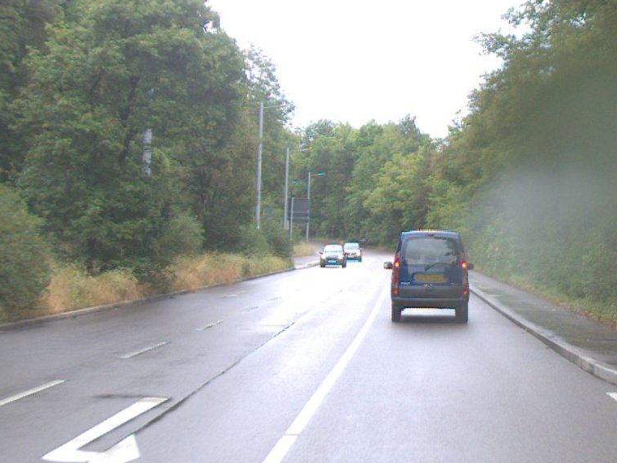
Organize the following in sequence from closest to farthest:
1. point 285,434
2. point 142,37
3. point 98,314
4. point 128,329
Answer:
1. point 285,434
2. point 128,329
3. point 98,314
4. point 142,37

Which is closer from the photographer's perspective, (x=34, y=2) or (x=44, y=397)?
(x=44, y=397)

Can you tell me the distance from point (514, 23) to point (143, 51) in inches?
687

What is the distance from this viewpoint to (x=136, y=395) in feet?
44.0

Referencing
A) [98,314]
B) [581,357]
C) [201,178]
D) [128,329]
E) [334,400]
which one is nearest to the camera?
[334,400]

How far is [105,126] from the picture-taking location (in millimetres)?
34430

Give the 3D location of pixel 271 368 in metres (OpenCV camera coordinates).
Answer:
(-0.46, 1.63, 16.57)

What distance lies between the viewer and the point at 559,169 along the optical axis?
40493 millimetres

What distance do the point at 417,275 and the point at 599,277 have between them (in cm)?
604

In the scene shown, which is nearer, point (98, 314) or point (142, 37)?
point (98, 314)

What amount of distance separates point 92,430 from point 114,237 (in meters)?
23.9

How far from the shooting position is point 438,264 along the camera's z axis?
2628 centimetres

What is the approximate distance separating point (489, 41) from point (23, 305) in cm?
2654

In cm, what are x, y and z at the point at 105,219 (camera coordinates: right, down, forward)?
(-508, -29, 3412)

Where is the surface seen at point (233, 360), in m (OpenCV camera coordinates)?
(-0.99, 1.64, 17.73)

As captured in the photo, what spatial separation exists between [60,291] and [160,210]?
7.48m

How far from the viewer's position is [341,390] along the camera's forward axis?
14.1 meters

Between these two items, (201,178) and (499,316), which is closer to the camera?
(499,316)

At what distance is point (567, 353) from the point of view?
60.2 feet

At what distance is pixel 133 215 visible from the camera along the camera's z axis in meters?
35.6

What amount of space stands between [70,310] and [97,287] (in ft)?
11.5

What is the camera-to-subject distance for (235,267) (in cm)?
5331

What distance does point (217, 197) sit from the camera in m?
56.8
